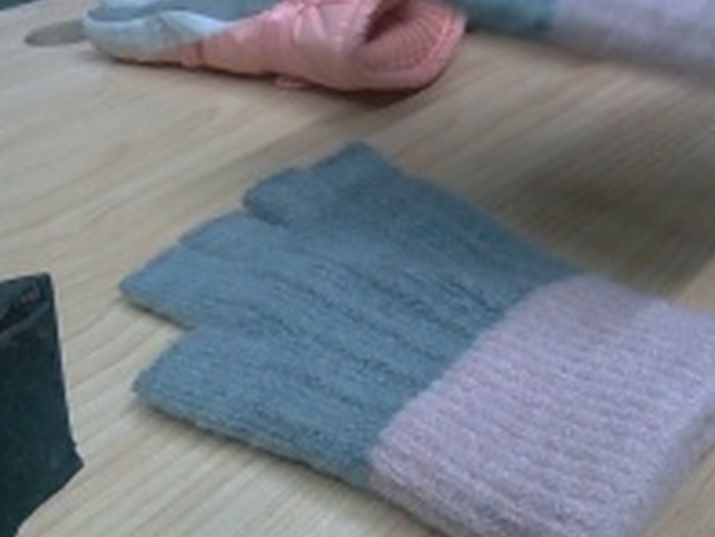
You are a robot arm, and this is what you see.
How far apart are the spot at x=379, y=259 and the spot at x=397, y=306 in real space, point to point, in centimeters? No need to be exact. 2 cm
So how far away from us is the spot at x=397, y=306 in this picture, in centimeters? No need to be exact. 20 cm
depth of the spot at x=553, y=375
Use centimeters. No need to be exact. 16 cm
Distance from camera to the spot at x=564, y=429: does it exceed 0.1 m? Yep
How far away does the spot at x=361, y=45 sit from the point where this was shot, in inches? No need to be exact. 12 in
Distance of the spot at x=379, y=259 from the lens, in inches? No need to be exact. 9 in
